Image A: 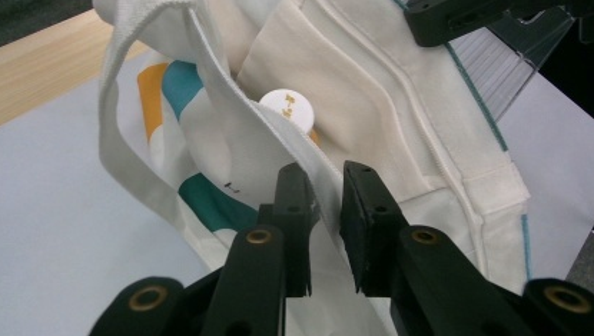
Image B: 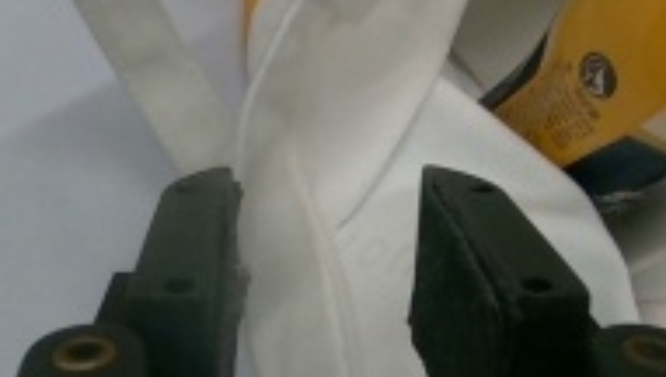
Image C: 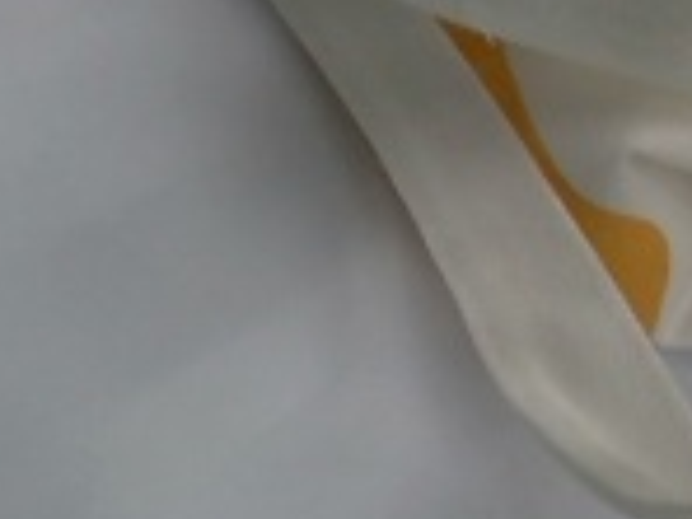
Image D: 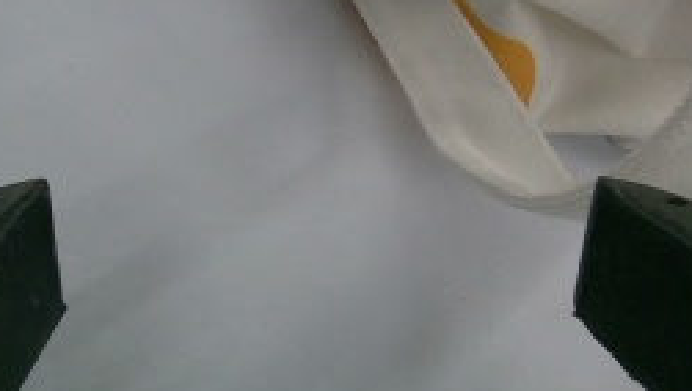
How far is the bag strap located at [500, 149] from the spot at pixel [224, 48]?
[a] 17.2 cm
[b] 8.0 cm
b
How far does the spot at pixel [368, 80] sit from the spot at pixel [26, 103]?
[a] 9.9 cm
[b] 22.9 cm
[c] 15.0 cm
a
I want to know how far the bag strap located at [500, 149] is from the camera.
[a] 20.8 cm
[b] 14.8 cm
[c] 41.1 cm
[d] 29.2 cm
b
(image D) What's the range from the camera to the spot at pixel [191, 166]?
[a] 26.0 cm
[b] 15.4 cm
b
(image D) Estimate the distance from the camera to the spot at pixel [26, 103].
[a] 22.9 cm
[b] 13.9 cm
b
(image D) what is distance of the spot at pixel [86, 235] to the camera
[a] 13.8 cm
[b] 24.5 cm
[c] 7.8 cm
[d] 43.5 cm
a
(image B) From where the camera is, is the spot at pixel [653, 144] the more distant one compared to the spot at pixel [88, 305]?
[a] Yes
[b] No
b
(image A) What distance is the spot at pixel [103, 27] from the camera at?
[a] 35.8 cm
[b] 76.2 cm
a
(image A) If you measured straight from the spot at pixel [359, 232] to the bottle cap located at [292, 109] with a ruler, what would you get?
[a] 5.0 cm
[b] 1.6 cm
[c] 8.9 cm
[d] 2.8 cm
c
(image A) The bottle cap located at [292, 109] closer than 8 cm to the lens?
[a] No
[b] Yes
a
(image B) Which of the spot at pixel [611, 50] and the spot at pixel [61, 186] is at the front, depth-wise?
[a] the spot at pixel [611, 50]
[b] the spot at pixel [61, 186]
a
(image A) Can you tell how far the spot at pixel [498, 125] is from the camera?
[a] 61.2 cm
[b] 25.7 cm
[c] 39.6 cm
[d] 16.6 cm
c
